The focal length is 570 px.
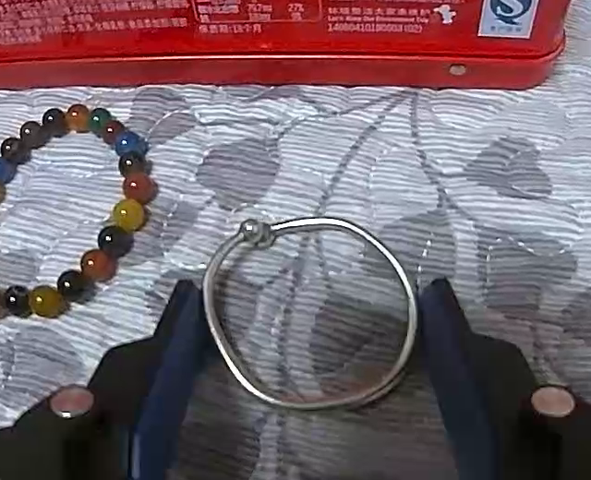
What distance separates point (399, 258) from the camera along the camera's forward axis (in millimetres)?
131

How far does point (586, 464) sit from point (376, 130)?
10.8 cm

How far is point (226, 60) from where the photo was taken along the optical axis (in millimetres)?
153

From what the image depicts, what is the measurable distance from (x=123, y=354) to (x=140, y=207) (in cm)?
5.4

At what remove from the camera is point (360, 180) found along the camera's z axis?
14.3cm

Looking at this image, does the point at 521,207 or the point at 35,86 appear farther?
the point at 35,86

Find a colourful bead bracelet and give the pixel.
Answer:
[58, 211]

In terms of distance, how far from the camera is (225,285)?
0.131 metres

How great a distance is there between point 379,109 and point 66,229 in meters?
0.092

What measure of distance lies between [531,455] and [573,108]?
4.60 inches

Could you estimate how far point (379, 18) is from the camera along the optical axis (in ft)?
0.447

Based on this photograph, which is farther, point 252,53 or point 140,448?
point 252,53

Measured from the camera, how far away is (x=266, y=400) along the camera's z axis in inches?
4.56

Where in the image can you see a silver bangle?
(312, 316)

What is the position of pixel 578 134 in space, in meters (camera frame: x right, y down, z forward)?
(0.080, -0.028, 0.144)

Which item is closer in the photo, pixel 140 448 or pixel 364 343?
pixel 140 448

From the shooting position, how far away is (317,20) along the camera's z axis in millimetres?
139

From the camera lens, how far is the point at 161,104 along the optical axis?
0.161 meters

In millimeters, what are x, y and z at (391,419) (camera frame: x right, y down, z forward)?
(20, 38, 113)
